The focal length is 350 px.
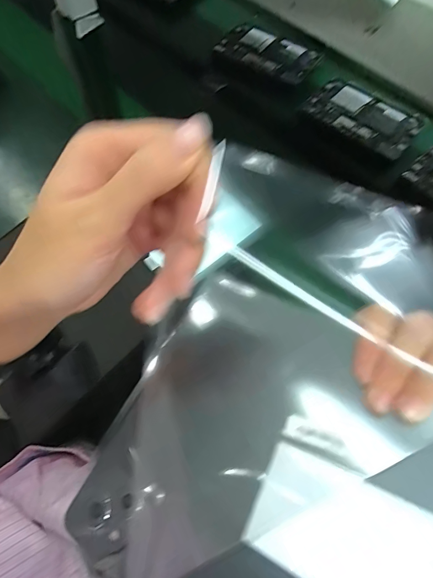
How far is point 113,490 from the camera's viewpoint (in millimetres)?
186

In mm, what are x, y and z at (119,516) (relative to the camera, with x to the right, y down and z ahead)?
(-49, 114, 179)

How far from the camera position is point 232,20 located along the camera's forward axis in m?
1.03

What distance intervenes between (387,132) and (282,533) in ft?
3.03

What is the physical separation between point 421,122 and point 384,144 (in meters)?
0.14

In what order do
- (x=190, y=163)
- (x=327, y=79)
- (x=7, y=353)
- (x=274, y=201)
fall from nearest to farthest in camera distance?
(x=190, y=163) < (x=274, y=201) < (x=7, y=353) < (x=327, y=79)

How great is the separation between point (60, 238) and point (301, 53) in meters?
1.10

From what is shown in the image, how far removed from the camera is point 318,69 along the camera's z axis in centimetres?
95.9

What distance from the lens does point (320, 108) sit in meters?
0.88

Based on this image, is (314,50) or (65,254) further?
(314,50)

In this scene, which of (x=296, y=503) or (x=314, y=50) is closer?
(x=296, y=503)

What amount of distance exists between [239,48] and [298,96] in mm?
253

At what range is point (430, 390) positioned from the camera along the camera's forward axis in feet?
0.54

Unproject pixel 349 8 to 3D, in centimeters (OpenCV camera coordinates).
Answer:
(9.8, -20.8, 26.3)

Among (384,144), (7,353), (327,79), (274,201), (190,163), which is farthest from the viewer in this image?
(327,79)

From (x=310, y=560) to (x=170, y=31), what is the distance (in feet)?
3.92

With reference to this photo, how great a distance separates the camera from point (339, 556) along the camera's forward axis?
0.484 ft

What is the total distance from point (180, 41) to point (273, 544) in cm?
118.7

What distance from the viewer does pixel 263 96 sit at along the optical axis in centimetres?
88.9

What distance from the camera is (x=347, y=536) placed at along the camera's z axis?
0.15 meters

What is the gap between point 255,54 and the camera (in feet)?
3.22

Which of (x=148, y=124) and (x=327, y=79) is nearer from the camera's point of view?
(x=148, y=124)

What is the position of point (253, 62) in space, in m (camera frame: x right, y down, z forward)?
(0.100, -0.617, 0.968)
